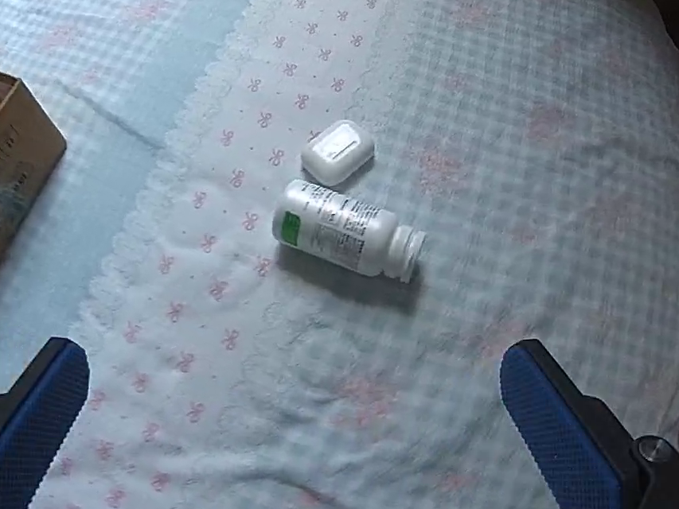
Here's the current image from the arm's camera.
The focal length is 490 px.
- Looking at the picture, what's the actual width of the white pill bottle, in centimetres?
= 4.7
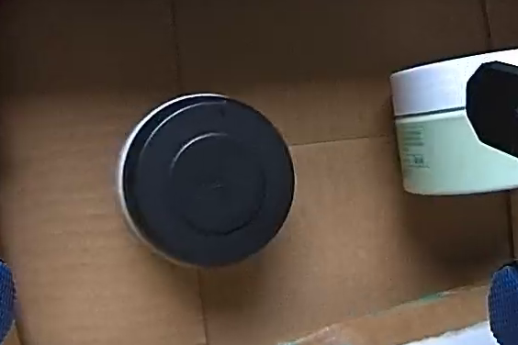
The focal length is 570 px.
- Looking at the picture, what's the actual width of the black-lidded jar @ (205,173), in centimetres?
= 5.3
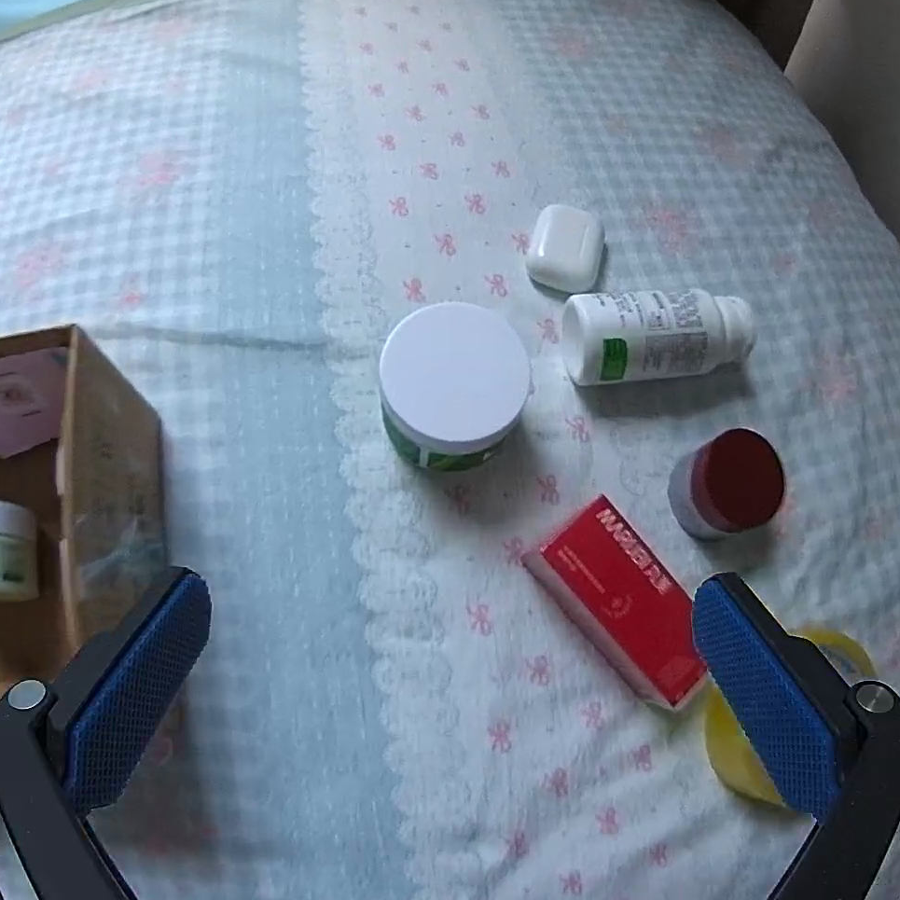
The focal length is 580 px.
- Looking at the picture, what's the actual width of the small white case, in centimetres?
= 4.3
